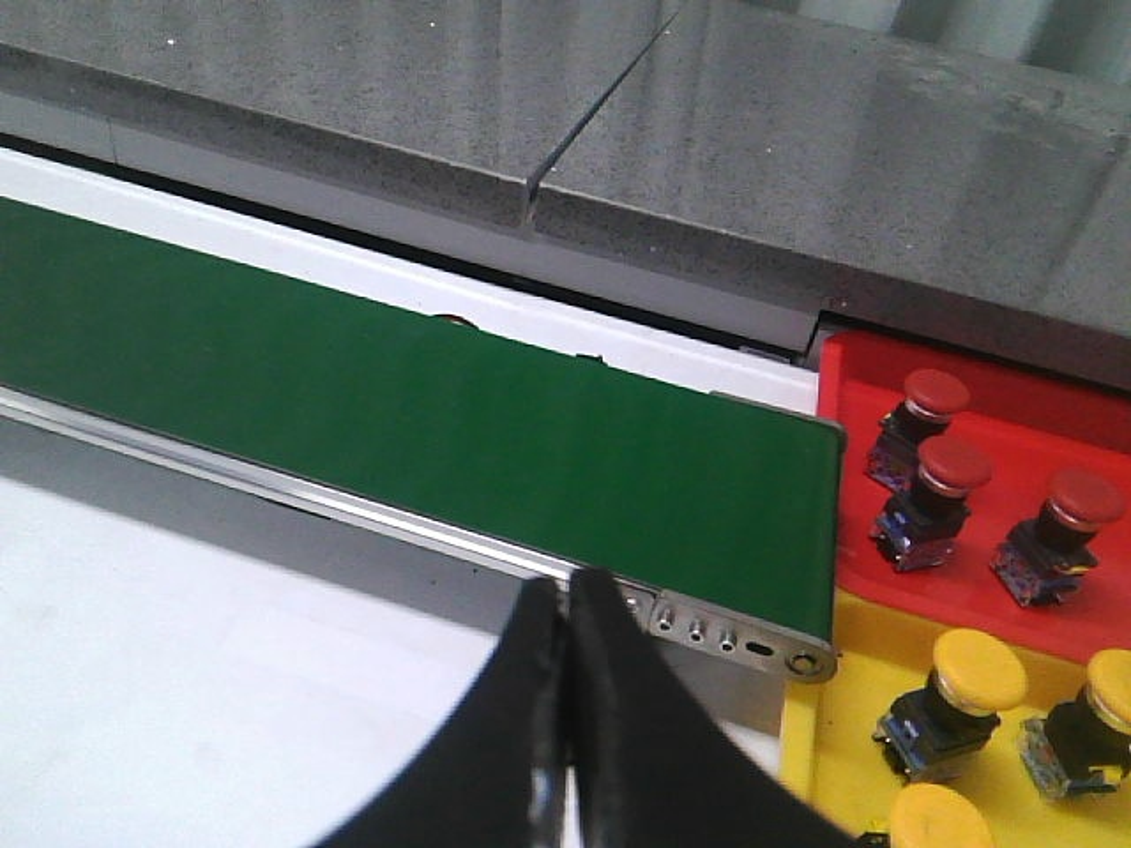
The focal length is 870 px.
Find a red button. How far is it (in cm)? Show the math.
Position in the image: (932, 389)
Edge pixels: (905, 392), (969, 392)
Size in pixels = 969 - 905 = 64 px
Actual size ≈ 3.6 cm
Distance from the camera = focal length × actual size / size in pixels = 870 × 3.6 / 64 = 48.9 cm
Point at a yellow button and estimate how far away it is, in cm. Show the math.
Position in the image: (932, 817)
Edge pixels: (891, 815), (979, 815)
Size in pixels = 979 - 891 = 88 px
Actual size ≈ 3.2 cm
Distance from the camera = focal length × actual size / size in pixels = 870 × 3.2 / 88 = 31.6 cm
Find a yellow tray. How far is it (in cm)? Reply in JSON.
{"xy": [834, 767], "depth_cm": 40.6}
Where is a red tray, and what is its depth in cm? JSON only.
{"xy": [1038, 424], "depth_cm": 62.0}
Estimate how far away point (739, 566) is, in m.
0.40
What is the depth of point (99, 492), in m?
0.48
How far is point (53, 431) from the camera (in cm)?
43.8
